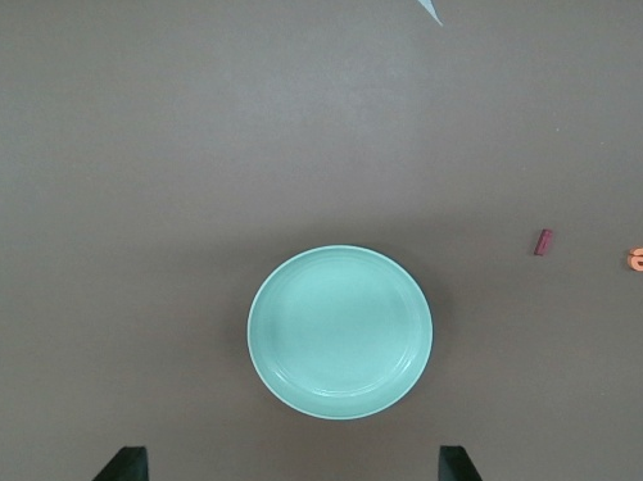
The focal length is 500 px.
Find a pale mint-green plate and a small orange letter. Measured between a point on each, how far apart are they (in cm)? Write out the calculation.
Pale mint-green plate: at (340, 327), depth ~ 55.0 cm
Small orange letter: at (639, 261), depth ~ 53.2 cm
Offset in the image plane ~ 33.0 cm
Depth offset = 55.0 - 53.2 = 1.8 cm
Straight-line distance = sqrt(offset in the image plane**2 + depth offset**2) = sqrt(33.0**2 + 1.8**2) = 33.0 cm
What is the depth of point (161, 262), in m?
0.54
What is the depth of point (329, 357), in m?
0.56
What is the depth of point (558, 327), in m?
0.55
